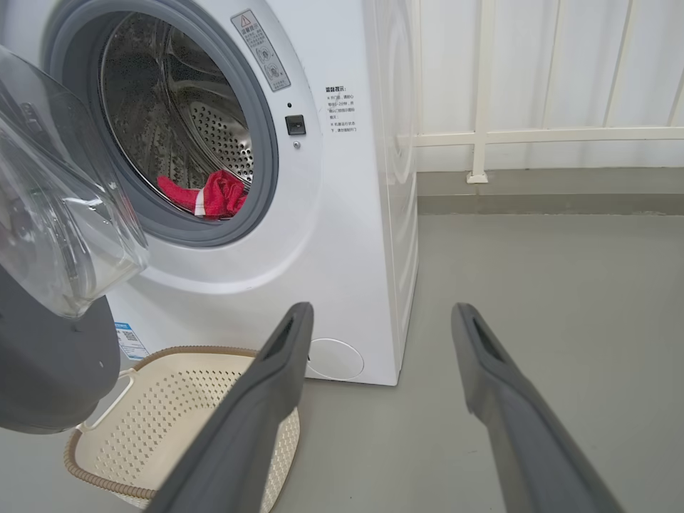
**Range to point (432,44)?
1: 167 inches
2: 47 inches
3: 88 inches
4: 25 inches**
2

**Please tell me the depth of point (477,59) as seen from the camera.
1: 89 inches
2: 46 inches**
2

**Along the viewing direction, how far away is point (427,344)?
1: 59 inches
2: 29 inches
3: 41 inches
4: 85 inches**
2

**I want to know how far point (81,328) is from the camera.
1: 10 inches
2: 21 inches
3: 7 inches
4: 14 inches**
4

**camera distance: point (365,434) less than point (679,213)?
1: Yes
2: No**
1

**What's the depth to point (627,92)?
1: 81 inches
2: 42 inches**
2

